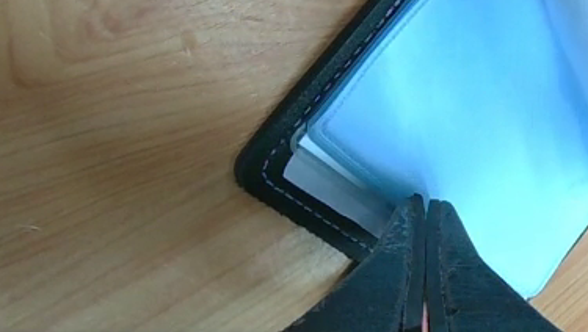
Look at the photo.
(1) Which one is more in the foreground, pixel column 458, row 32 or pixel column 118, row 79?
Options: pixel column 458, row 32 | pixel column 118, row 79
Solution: pixel column 118, row 79
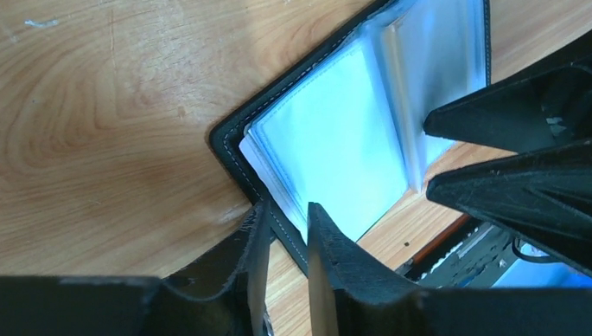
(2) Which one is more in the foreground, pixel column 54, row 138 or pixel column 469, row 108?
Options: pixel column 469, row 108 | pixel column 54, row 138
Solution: pixel column 54, row 138
